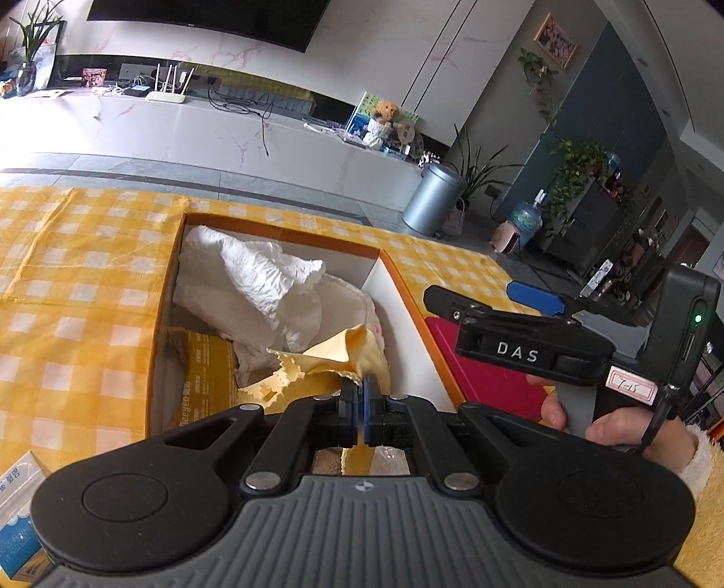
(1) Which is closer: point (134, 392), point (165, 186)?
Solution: Point (134, 392).
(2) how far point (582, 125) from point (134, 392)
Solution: 10.7 ft.
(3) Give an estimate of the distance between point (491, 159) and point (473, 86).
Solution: 2.1 ft.
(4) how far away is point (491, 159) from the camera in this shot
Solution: 7.4 ft.
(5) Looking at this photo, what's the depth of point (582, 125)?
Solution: 7.1 ft.
